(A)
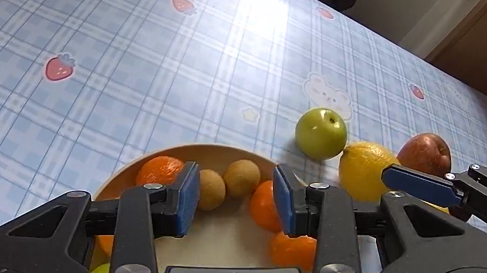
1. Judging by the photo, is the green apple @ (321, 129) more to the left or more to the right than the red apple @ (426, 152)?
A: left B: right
A
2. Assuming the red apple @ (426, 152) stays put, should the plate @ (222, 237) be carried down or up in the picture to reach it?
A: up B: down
A
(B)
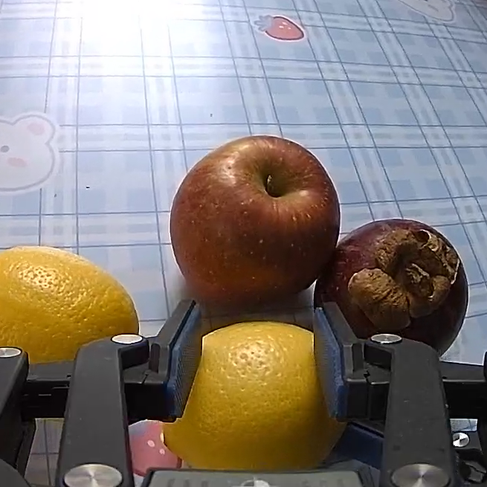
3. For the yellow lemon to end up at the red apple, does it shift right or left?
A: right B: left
A
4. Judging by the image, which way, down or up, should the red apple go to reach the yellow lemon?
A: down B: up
A
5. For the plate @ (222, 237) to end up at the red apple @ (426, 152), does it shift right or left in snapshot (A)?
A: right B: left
A
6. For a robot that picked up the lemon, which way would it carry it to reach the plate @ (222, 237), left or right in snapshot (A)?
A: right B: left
B
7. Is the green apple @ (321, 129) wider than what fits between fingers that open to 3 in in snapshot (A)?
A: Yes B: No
B
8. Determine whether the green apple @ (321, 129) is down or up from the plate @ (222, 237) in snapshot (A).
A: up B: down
A
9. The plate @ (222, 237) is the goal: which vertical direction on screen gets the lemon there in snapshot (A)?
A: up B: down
B
